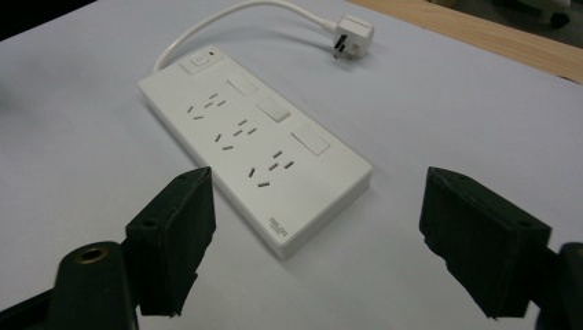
Query: depth from camera for the switch seen at (312, 140)
Reply in plain English.
Result: Its depth is about 222 mm.
Query: Tell me how far it is between the switch seen at (312, 140) and the plug seen at (355, 30). Reply in plain English.
Result: Around 137 mm, point to point.
Query: What is the distance between the camera and the plug seen at (355, 30)? Reply in plain English.
Result: About 287 mm from the camera.
Query: Could you tell me the width of the plug seen at (355, 30)? Reply in plain English.
Result: Roughly 36 mm.
